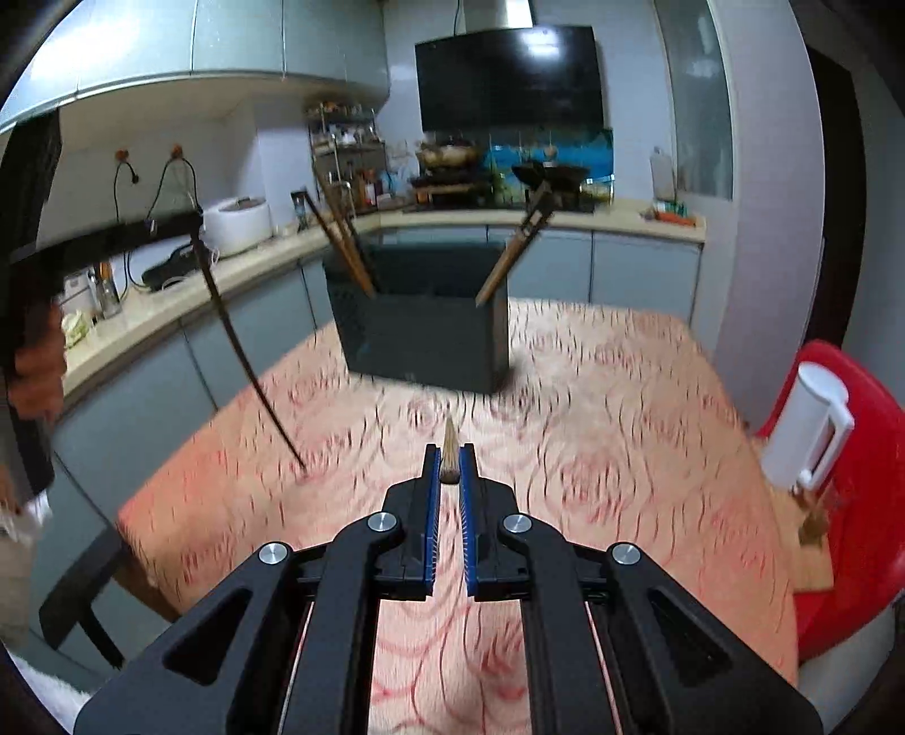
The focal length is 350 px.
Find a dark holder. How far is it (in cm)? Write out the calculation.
Location: (425, 333)
Opposite edges: (415, 247), (418, 382)
Size in the image = √((418 - 415)² + (382 - 247)²) = 135 px
Actual size ≈ 15.9 cm
Depth = focal length × actual size / size in the image = 350 × 15.9 / 135 = 41.2 cm
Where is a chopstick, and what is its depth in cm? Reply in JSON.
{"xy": [542, 202], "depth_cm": 24.9}
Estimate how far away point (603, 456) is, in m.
0.297
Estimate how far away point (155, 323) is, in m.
0.544
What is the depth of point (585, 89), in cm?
102.4
